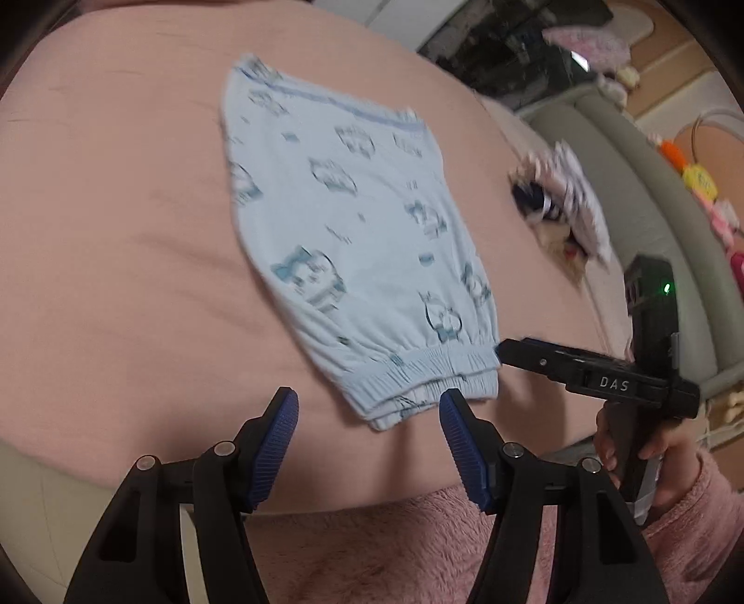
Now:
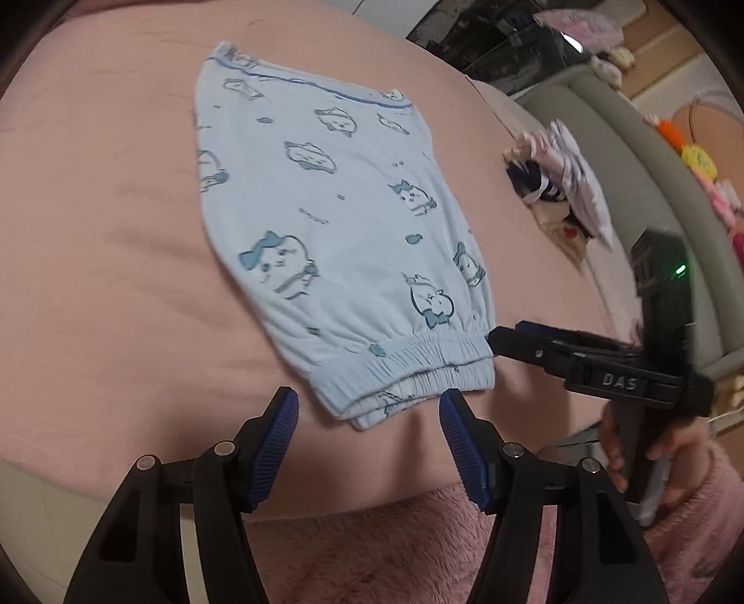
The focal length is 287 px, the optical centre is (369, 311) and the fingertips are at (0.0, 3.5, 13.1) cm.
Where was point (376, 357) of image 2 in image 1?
[396, 366]
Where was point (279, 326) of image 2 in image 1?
[313, 335]
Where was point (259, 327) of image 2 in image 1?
[289, 334]
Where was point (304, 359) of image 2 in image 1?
[336, 365]
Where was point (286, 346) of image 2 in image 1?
[319, 353]
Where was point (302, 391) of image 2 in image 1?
[327, 394]
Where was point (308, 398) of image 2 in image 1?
[332, 400]
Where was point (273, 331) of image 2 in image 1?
[307, 339]
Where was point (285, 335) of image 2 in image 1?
[318, 343]
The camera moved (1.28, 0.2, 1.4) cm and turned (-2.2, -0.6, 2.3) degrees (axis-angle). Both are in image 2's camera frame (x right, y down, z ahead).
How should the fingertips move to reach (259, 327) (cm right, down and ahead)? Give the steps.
In image 1: (289, 334)
Lens distortion: too large to triangulate
Depth by eye ≈ 13.7 cm
Right of the camera ≈ -5.6 cm
Down from the camera ≈ 0.8 cm
From the fingertips = (right, down, depth) - fingertips = (-5.6, 0.8, 13.7) - (0.0, 3.5, 13.1) = (-5.6, -2.7, 0.6) cm
Is that point where the fingertips would close? no
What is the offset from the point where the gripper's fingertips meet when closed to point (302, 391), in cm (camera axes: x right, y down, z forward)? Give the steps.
In image 1: (327, 394)
Lens distortion: small
Corrected for the turn = (327, 394) rotated by (2.2, 0.6, -2.3) degrees = (334, 384)
Disparity in x = 334 - 302 = 32 px
Pixels from centre = 334 - 369 = -35 px
Depth = (focal length · move right - pixels from centre · move ahead) / disparity = (287 · 1.28 - (-35) · 1.4) / 32 = (367.36 - (-49)) / 32 = 416.36 / 32 = 13.0 cm
Right of the camera ≈ -3.2 cm
Down from the camera ≈ 3.8 cm
From the fingertips = (right, down, depth) - fingertips = (-3.2, 3.8, 13.0) - (0.0, 3.5, 13.1) = (-3.2, 0.3, -0.1) cm
Is that point where the fingertips would close? maybe
